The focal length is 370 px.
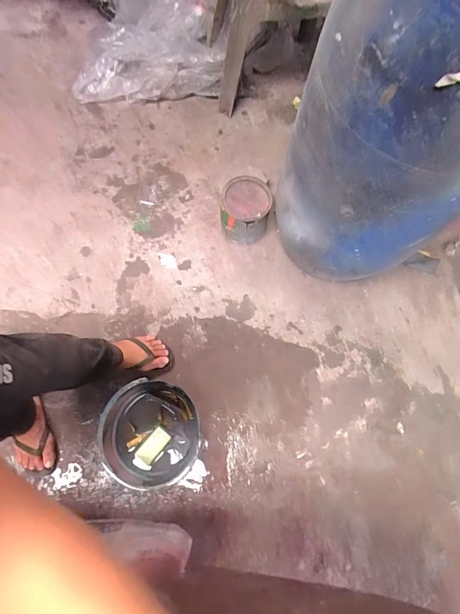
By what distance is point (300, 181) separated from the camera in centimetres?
95.0

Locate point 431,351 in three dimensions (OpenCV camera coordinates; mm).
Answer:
(700, 156, 1280)

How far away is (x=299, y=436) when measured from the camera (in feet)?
3.832

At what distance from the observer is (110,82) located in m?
1.545

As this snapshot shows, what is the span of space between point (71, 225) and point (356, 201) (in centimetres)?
100.8

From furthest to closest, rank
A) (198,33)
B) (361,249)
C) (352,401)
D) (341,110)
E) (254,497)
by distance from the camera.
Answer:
1. (198,33)
2. (352,401)
3. (254,497)
4. (361,249)
5. (341,110)

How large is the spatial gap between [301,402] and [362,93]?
34.63 inches

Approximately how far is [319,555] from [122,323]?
0.923 metres

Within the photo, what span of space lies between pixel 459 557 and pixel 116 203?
63.91 inches

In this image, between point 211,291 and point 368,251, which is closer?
point 368,251

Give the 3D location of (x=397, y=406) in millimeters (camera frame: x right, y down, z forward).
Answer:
(558, 329, 1226)

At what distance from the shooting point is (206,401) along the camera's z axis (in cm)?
118.7

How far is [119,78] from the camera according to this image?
4.990 feet

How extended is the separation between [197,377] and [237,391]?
0.459 feet

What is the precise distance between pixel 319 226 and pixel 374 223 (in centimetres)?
15.8

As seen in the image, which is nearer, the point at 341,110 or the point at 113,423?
the point at 341,110

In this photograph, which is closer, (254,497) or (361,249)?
(361,249)

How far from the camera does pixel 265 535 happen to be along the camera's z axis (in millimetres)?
1073

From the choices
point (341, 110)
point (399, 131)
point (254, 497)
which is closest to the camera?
point (399, 131)

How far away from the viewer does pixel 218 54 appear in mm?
1422

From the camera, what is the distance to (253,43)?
1.435 m

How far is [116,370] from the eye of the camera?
114.4 centimetres

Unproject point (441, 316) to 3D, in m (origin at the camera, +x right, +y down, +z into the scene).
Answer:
(0.759, 0.033, 1.326)
